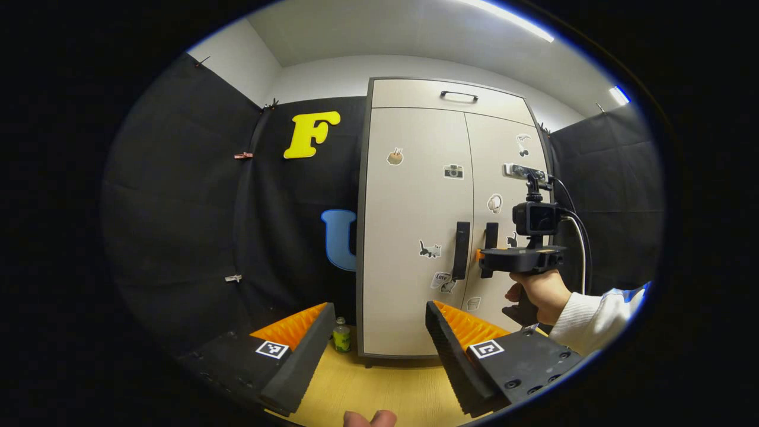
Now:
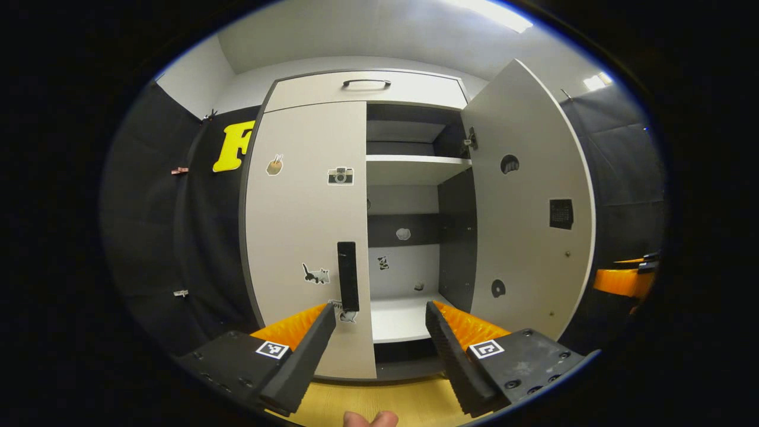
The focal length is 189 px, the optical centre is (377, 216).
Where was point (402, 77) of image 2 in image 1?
[482, 92]
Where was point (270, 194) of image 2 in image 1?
[393, 181]
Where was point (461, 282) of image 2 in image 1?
hidden
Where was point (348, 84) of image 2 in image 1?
[444, 94]
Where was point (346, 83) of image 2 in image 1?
[443, 93]
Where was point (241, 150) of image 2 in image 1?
[315, 140]
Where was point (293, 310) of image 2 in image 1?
[400, 284]
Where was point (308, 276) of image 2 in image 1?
[423, 251]
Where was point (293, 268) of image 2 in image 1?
[412, 246]
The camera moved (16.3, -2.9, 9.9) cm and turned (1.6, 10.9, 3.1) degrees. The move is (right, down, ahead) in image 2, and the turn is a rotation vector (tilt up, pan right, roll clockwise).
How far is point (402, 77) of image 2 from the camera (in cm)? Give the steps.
Same point in image 1: (482, 92)
Lens distortion: too large to triangulate
Depth by eye ≈ 37.7 cm
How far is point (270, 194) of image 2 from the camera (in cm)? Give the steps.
Same point in image 1: (393, 181)
Lens distortion: too large to triangulate
Depth by eye ≈ 33.5 cm
